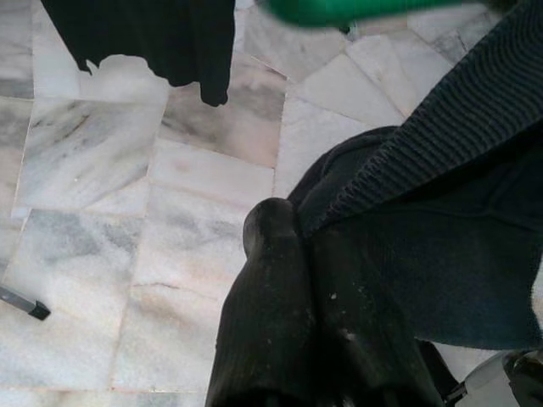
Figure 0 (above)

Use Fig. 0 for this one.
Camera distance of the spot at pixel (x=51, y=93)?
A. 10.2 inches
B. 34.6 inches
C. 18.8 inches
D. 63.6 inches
B
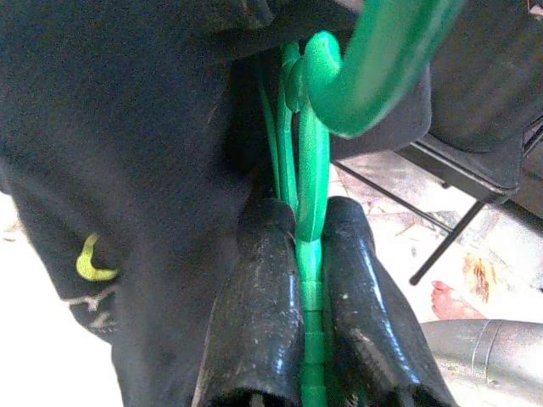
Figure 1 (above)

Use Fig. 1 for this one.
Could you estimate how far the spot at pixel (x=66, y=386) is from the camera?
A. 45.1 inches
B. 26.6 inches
B
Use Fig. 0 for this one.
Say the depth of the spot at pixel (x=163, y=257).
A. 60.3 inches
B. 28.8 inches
B
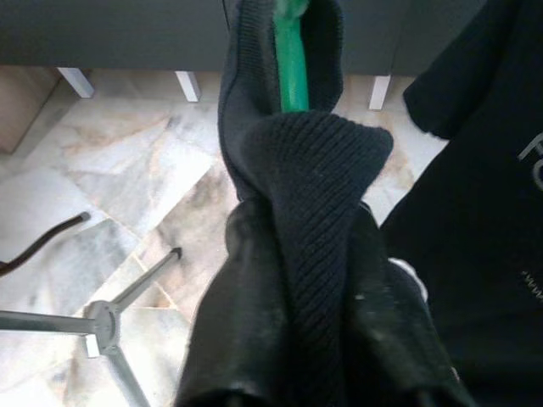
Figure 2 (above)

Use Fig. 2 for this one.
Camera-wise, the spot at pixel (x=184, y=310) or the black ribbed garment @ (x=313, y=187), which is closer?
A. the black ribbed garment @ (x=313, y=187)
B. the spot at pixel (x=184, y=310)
A
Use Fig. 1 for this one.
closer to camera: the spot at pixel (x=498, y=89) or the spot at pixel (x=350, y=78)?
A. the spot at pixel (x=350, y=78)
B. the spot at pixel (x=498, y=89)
A
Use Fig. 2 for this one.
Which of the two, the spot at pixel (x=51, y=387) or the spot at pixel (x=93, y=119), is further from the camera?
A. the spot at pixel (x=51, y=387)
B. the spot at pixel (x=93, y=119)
B
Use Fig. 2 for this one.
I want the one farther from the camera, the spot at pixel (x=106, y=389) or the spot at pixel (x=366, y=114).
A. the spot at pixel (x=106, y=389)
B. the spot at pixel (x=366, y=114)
B
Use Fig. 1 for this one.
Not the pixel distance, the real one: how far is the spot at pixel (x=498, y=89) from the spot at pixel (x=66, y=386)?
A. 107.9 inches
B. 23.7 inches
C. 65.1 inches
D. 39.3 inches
D
